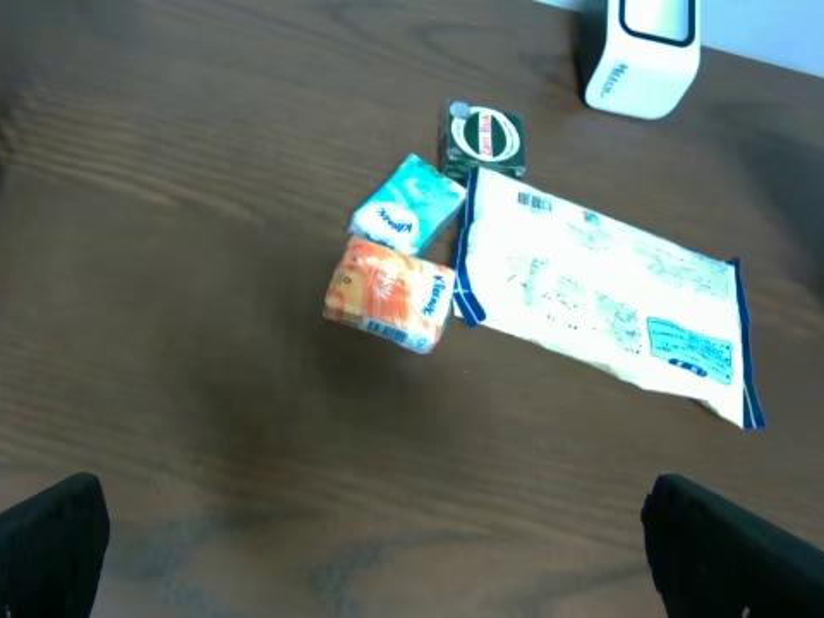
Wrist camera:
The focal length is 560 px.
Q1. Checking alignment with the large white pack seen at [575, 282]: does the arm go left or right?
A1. That's right.

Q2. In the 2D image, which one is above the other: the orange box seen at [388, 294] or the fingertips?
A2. The orange box seen at [388, 294] appears above the fingertips in the 2D image.

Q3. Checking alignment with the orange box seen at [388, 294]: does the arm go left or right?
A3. That's right.

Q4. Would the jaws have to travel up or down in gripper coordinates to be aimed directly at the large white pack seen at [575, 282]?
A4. Move down.

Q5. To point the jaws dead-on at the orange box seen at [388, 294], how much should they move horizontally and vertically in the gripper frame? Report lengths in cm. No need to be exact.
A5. It's 1 centimeter to the right and 7 centimeters down.

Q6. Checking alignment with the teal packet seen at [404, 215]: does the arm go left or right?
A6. That's right.

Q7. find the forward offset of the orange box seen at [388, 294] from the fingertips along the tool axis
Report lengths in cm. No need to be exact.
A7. 24 centimeters.

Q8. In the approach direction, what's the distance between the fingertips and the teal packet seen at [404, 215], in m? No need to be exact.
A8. 0.29 meters along the approach axis.

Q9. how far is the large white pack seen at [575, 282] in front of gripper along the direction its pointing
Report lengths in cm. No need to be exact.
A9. I'd say 26 centimeters.

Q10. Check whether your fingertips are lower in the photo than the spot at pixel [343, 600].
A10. No.

